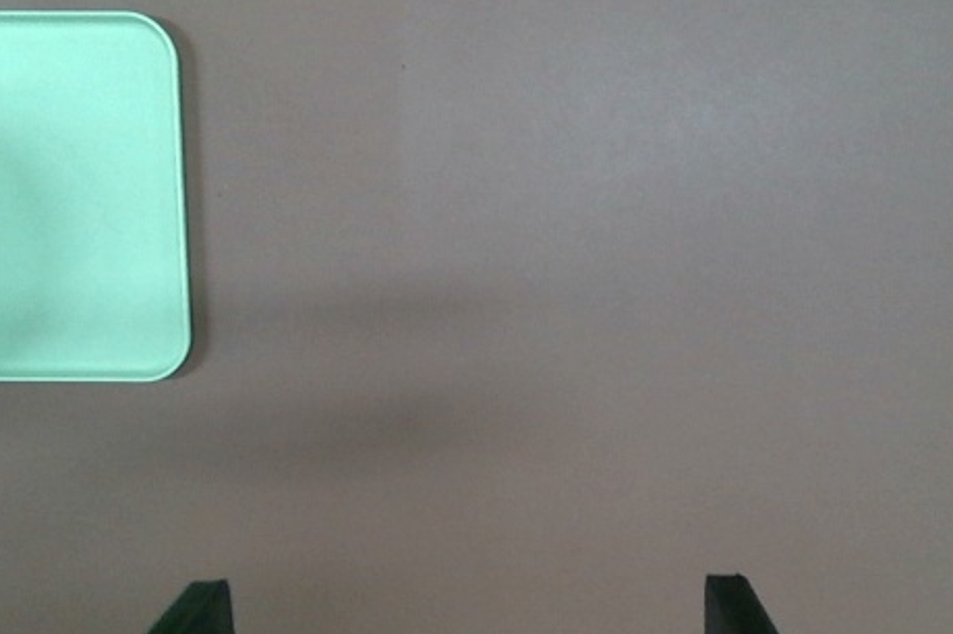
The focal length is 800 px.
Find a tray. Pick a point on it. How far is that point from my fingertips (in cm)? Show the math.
Where the fingertips would meet: at (470, 589), depth ≈ 16.4 cm
Tray: at (23, 210), depth ≈ 58.2 cm
Forward = object depth − fingertip depth = 58.2 − 16.4 = 41.8 cm
Right of the fingertips ≈ -35.5 cm
Down from the fingertips ≈ -12.4 cm
Total distance = √(forward² + right² + down²) = √(41.8² + (-35.5)² + (-12.4)²) = 56.2 cm
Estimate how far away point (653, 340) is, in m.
0.595
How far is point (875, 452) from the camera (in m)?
0.605
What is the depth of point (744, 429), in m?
0.604
